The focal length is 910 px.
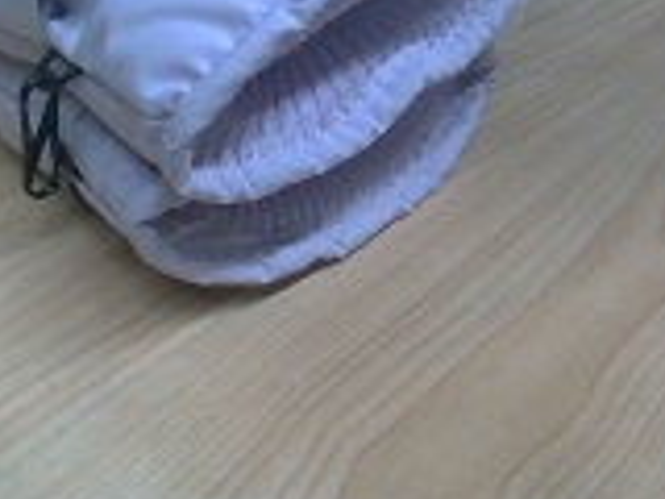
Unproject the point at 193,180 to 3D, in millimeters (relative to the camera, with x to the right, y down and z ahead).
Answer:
(-25, -12, 159)

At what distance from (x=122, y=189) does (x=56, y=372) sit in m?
0.04

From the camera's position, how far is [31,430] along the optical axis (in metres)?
0.16

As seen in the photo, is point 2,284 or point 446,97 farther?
point 446,97

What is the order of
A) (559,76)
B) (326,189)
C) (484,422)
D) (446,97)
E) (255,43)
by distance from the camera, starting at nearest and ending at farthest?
(255,43)
(484,422)
(326,189)
(446,97)
(559,76)

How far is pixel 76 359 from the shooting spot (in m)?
0.17

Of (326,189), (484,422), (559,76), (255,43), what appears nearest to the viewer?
(255,43)

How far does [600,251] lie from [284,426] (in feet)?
0.31

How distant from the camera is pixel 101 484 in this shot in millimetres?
151

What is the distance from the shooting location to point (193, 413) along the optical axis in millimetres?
166

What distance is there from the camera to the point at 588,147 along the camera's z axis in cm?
25.5

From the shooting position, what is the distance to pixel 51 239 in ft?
0.66

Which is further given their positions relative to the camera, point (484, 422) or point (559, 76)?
point (559, 76)

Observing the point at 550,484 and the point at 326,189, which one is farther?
the point at 326,189

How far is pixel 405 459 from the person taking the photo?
16.5 cm

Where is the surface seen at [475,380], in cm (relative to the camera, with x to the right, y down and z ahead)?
(2.7, 2.5, 18.2)

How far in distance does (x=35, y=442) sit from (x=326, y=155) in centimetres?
7.8

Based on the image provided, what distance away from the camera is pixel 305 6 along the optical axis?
0.498 feet

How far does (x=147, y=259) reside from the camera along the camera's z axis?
179 mm

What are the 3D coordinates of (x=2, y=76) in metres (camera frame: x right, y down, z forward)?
(-0.079, -0.041, 0.206)

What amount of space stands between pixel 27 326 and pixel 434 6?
110 mm

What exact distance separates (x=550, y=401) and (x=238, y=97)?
3.26 inches

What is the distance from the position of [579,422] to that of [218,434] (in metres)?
0.07
